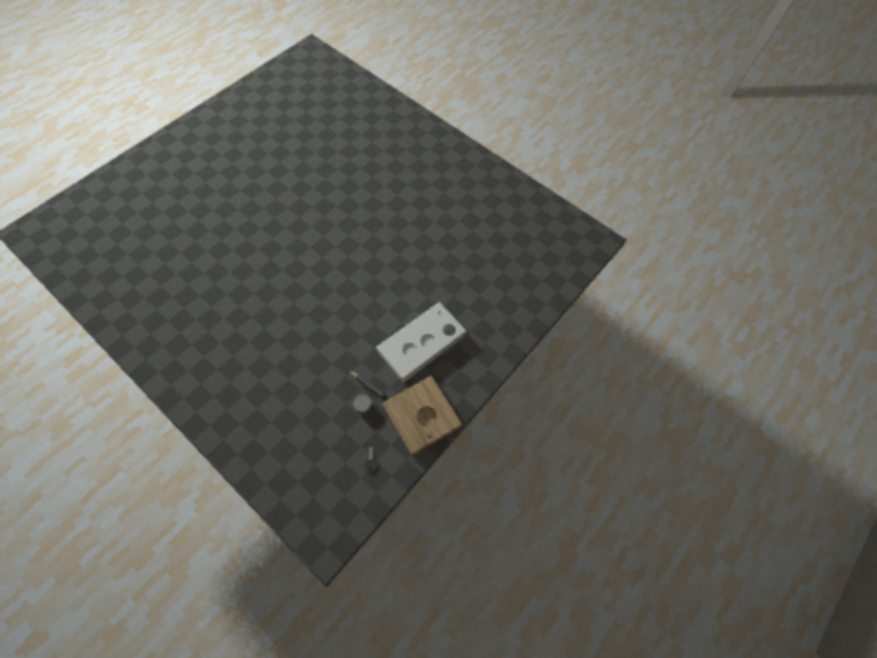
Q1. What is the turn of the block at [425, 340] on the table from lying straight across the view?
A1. approximately 40°

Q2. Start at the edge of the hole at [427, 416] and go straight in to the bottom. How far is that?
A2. approximately 12 millimetres

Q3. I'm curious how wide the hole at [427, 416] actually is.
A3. approximately 36 millimetres

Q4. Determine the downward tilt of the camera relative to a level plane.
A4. approximately 64°

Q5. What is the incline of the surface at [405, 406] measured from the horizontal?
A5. approximately 0°

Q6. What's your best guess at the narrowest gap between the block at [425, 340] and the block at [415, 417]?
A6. approximately 21 millimetres

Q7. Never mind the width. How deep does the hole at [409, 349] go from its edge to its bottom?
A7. approximately 5 millimetres

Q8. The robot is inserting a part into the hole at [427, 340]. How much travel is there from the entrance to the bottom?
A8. approximately 6 millimetres

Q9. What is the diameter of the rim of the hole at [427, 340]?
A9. approximately 29 millimetres

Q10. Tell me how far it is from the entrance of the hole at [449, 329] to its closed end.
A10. approximately 20 millimetres

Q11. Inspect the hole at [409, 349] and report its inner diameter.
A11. approximately 28 millimetres

